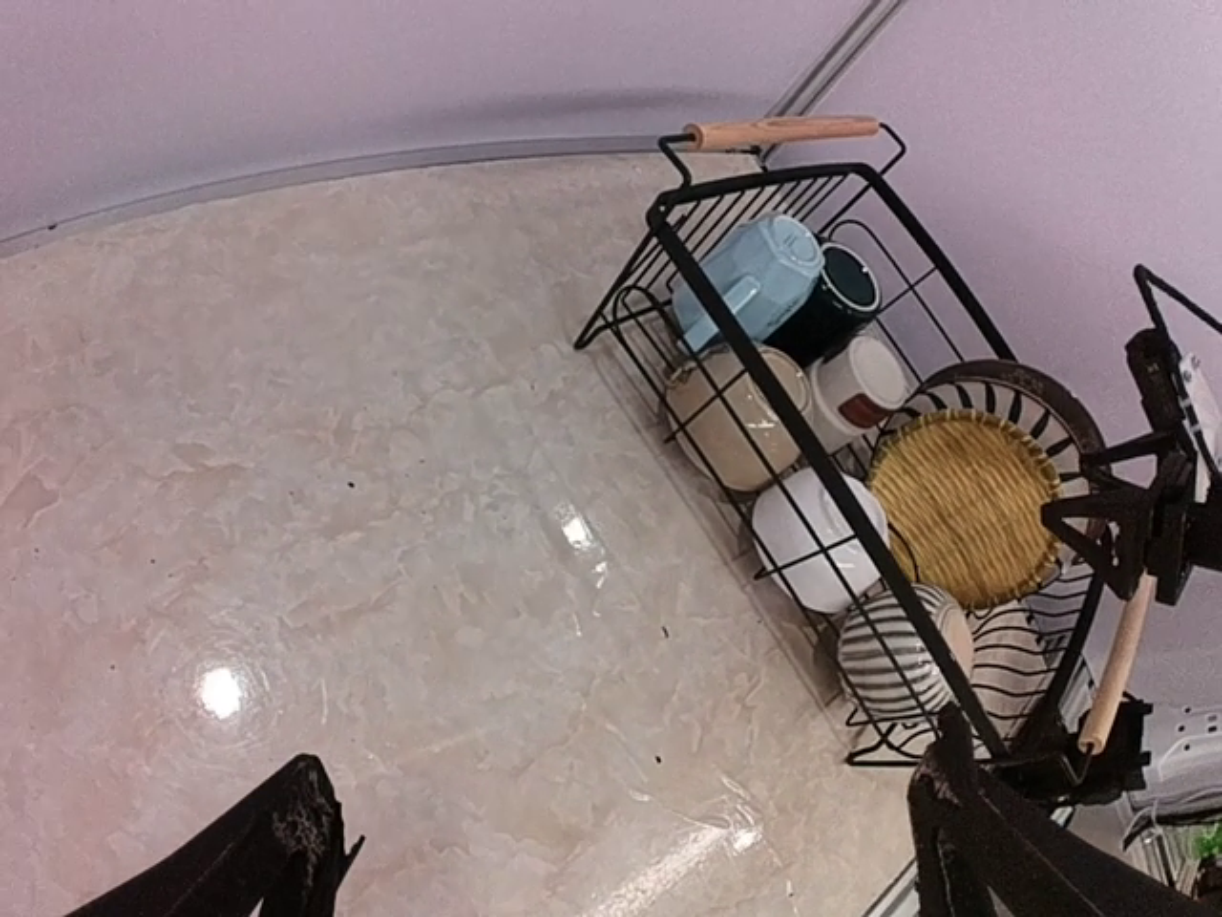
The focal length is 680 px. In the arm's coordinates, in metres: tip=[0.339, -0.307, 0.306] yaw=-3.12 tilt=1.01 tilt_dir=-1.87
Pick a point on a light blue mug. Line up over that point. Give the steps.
Light blue mug: pixel (766, 266)
Going straight down, the gripper lands at: (385, 779)
Gap right in the picture ≈ 0.205 m
Gap up in the picture ≈ 0.333 m
Picture right, in the arm's axes = (cos(yaw), sin(yaw)) = (cos(-3.12), sin(-3.12)) = (-1.000, -0.022)
Picture up, in the arm's axes = (-sin(yaw), cos(yaw)) = (0.022, -1.000)
Move = gap right × picture right + gap up × picture up = 0.205 × (-1.000, -0.022) + 0.333 × (0.022, -1.000) = (-0.198, -0.338) m
Goal = tip + move = (0.339, -0.307) + (-0.198, -0.338) = (0.141, -0.645) m
Distance to move = √((-0.198)² + (-0.338)²) = 0.392 m
Lined up before moving (within 0.02 m)? 0.392 ≥ 0.02, so no
